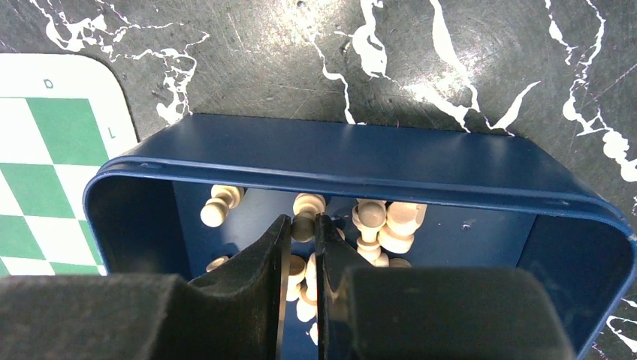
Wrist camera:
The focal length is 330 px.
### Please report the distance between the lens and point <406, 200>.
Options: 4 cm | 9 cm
9 cm

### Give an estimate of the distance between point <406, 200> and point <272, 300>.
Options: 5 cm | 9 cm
5 cm

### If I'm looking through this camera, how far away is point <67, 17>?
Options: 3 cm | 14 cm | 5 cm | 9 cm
14 cm

